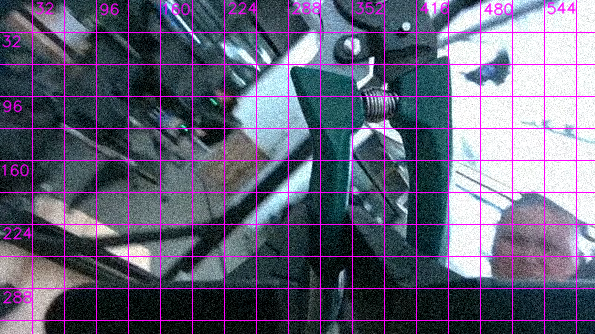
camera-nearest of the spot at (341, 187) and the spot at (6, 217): The spot at (341, 187).
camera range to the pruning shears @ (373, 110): 0.105 m.
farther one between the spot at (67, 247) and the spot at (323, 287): The spot at (67, 247).
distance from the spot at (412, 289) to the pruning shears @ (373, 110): 0.067 m.
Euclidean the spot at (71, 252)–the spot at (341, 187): 0.759 m.
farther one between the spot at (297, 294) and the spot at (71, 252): The spot at (71, 252).
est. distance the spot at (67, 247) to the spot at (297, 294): 0.768 m.
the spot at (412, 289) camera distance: 0.053 m.
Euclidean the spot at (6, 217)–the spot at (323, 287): 0.755 m.
